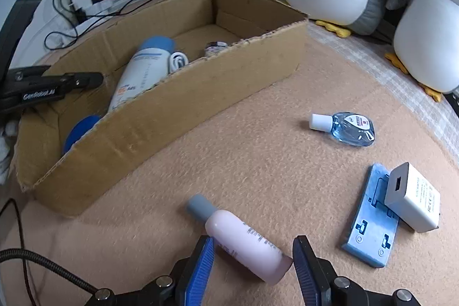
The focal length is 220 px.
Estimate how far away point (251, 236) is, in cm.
11.6
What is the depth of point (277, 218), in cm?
14.1
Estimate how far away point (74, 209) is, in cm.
12.3
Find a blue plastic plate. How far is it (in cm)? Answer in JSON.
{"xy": [369, 226], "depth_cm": 13.1}
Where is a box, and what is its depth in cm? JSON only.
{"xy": [146, 124], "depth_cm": 12.1}
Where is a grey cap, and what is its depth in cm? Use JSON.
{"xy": [201, 208], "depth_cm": 13.2}
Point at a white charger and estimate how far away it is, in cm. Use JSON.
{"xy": [413, 197], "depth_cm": 11.6}
